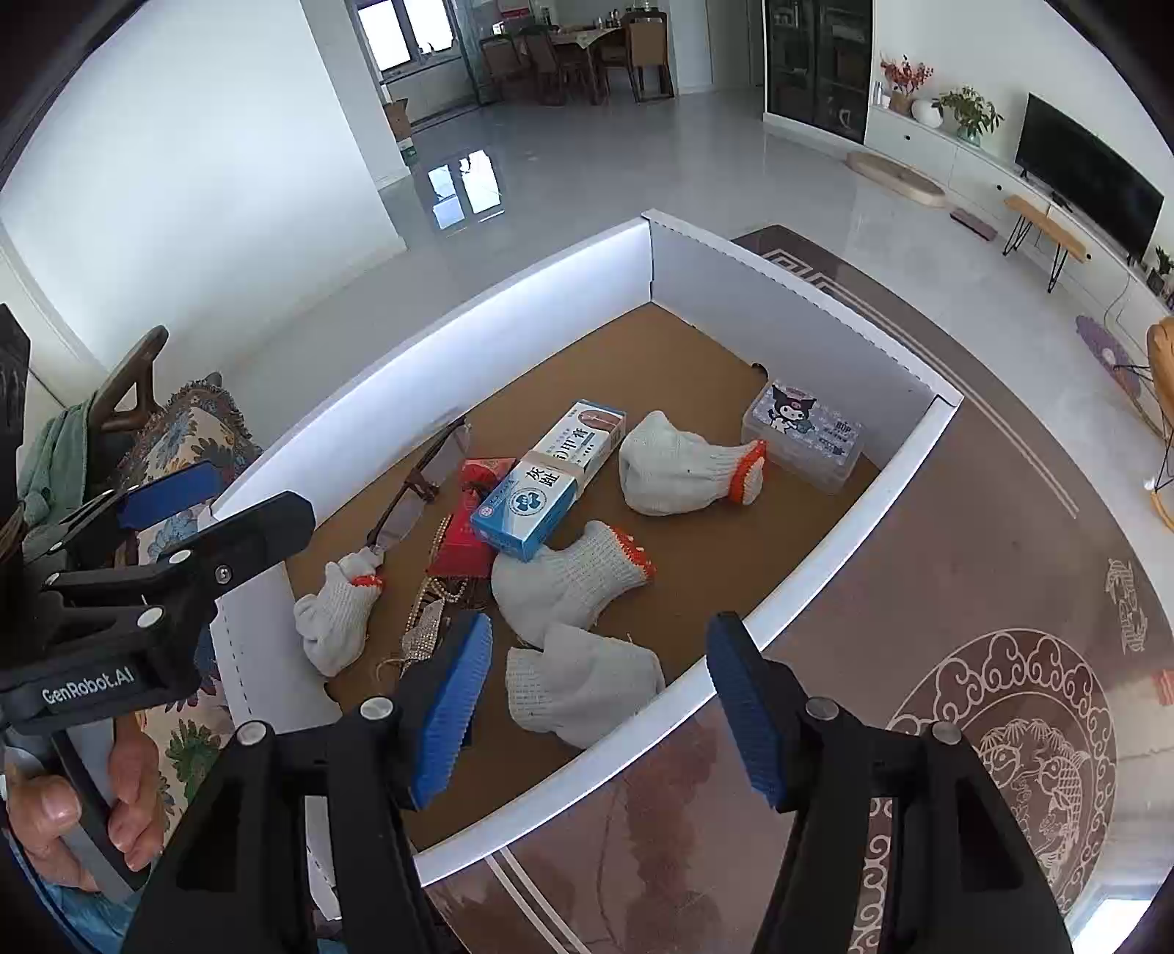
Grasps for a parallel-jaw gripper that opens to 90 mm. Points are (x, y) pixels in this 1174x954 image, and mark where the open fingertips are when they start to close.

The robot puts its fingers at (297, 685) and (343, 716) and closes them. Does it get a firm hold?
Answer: No

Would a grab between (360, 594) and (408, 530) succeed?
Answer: No

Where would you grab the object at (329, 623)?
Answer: [[366, 533], [415, 550]]

